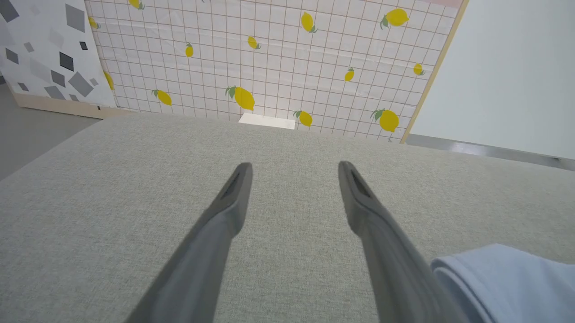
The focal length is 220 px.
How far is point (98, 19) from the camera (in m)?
0.768
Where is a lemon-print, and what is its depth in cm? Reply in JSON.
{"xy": [244, 98], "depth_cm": 89.5}
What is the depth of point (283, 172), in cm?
28.6
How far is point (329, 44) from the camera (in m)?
0.756
